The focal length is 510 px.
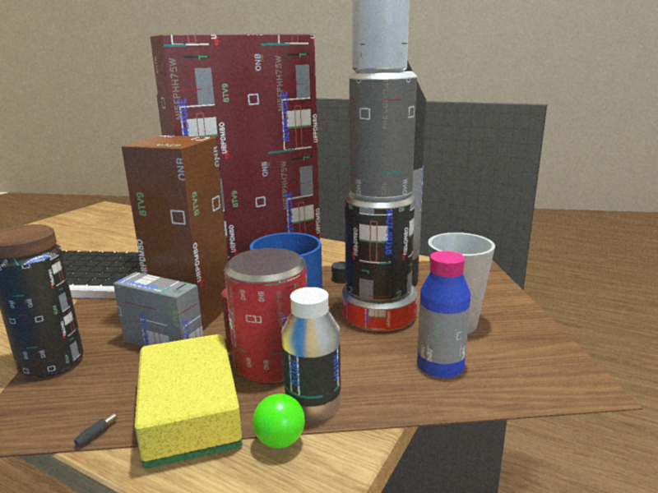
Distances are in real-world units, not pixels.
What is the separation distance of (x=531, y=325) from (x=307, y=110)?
0.379 m

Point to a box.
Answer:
[157, 310]

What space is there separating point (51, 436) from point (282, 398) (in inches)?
7.64

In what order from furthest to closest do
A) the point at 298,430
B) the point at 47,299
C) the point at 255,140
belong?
the point at 255,140, the point at 47,299, the point at 298,430

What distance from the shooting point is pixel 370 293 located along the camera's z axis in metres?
0.543

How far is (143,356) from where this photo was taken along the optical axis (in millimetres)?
451

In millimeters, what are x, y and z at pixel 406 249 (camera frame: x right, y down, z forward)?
(81, 3, 535)

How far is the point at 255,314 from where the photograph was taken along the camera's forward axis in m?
0.444

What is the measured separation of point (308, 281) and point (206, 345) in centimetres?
14.5

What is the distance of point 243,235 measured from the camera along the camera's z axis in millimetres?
668

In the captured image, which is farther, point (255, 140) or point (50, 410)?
point (255, 140)

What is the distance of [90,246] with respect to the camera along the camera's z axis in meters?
0.835

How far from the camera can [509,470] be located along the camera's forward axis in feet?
4.835

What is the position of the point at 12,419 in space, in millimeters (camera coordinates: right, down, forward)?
(-269, 147, 435)

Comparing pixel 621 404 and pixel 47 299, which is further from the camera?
pixel 47 299

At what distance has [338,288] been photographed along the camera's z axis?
66.3 cm

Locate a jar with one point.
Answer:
(37, 301)

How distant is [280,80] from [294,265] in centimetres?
28.7

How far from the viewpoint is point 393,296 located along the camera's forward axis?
21.44 inches

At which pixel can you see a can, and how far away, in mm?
[261, 309], 442 mm
